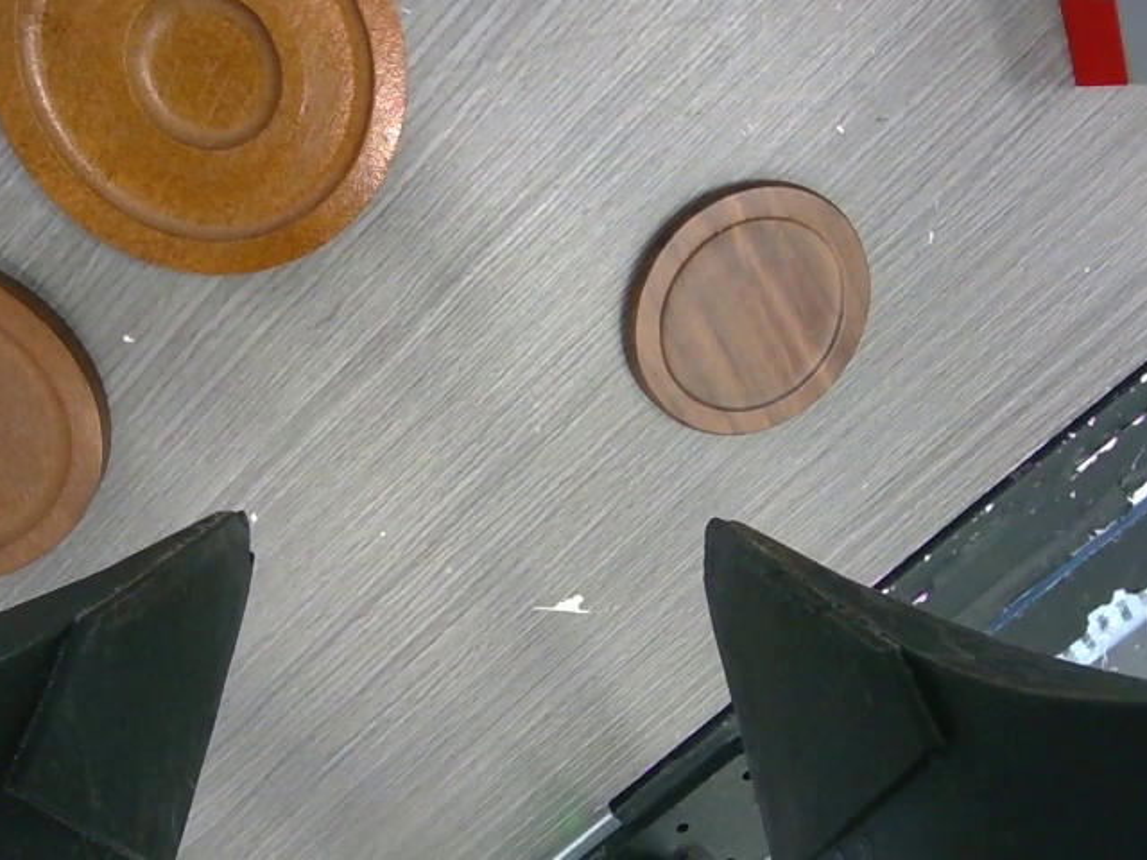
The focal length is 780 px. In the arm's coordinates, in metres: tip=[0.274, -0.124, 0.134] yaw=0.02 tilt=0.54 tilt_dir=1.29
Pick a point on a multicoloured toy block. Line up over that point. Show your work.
Multicoloured toy block: pixel (1138, 40)
Going straight down, the gripper lands at: (417, 364)
Gap right in the image ~ 0.224 m
Gap up in the image ~ 0.101 m
Image right, in the arm's axes = (cos(yaw), sin(yaw)) = (cos(0.02), sin(0.02)) = (1.000, 0.020)
Image up, in the arm's axes = (-sin(yaw), cos(yaw)) = (-0.020, 1.000)
Move = gap right * image right + gap up * image up = 0.224 * (1.000, 0.020) + 0.101 * (-0.020, 1.000) = (0.222, 0.105) m
Target = tip + move = (0.274, -0.124) + (0.222, 0.105) = (0.496, -0.019) m
Distance to move = sqrt(0.222**2 + 0.105**2) = 0.246 m
Lined up before moving (within 0.02 m)? 0.246 >= 0.02, so no
